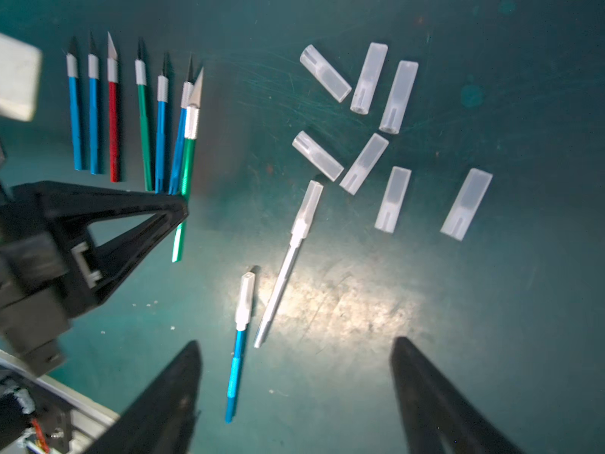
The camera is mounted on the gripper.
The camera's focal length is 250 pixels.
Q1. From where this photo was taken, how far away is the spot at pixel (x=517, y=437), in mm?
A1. 176 mm.

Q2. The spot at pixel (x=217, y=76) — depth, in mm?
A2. 206 mm.

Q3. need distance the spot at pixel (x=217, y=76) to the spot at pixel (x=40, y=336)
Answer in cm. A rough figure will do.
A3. 20 cm.

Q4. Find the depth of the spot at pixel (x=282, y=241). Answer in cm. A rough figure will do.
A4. 21 cm.

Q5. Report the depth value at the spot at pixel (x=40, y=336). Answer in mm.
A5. 113 mm.

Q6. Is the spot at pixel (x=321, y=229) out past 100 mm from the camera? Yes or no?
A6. Yes.

